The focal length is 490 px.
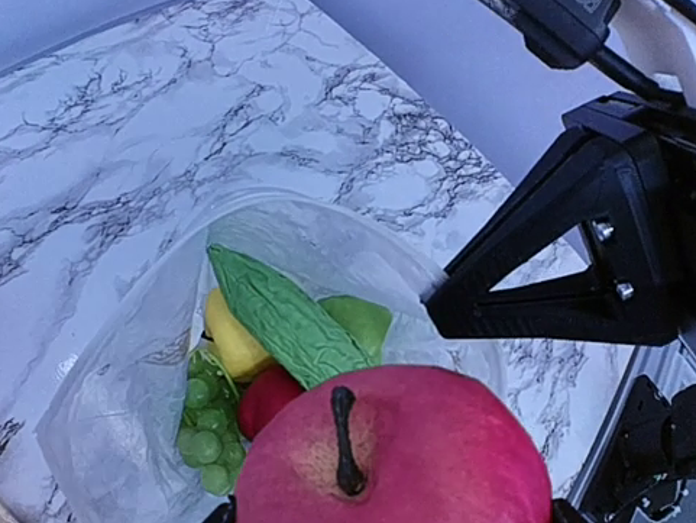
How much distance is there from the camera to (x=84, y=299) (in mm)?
347

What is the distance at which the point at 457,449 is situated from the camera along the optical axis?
7.6 cm

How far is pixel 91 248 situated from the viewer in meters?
0.367

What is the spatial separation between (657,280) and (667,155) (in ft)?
0.119

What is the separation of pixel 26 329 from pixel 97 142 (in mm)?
186

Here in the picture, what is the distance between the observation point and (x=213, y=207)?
42.2 centimetres

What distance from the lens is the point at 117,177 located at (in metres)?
0.402

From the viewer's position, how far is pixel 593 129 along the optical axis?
132 mm

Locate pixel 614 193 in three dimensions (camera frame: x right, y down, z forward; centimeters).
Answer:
(7.0, -1.8, 11.5)

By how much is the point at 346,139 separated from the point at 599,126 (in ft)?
1.319

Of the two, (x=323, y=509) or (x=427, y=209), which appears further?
(x=427, y=209)

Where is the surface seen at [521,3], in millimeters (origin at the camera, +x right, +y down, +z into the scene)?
(40, -62, 101)

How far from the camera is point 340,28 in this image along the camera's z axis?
0.610 meters

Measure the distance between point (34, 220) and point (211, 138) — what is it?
0.187 m

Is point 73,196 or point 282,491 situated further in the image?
point 73,196

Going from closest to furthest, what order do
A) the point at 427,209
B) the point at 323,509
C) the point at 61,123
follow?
the point at 323,509 < the point at 61,123 < the point at 427,209

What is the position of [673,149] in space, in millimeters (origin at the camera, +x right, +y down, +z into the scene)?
(82, -29, 103)

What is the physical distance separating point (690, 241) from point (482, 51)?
0.509 metres

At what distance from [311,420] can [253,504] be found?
0.76 inches

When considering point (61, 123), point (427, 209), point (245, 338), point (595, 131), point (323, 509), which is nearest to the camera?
point (323, 509)

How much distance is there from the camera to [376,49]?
0.639 metres

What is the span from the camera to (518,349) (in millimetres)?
464

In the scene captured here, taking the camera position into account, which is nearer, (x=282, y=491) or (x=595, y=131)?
(x=282, y=491)
